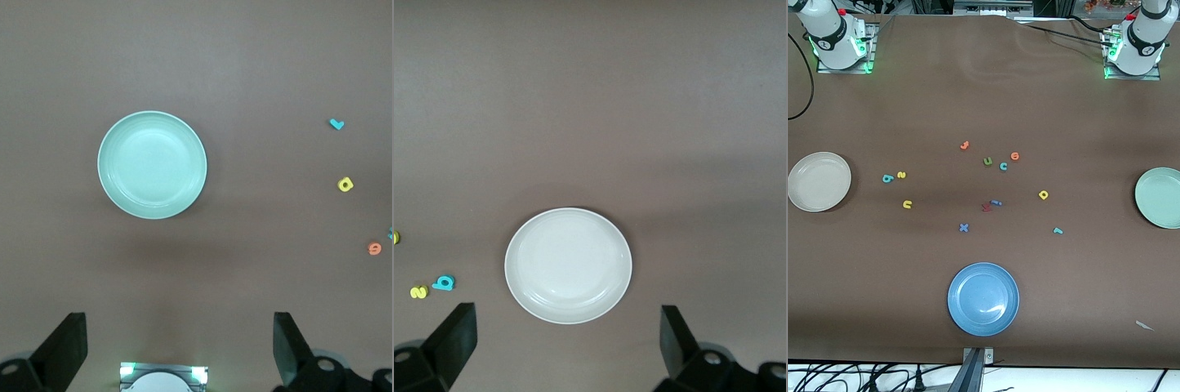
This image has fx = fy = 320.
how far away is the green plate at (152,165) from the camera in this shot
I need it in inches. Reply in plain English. The camera sees the green plate at (152,165) at a depth of 23.6 inches.
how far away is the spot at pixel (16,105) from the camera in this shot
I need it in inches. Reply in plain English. The camera sees the spot at pixel (16,105) at a depth of 22.6 inches.
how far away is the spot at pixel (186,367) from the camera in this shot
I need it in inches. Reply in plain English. The camera sees the spot at pixel (186,367) at a depth of 27.8 inches.
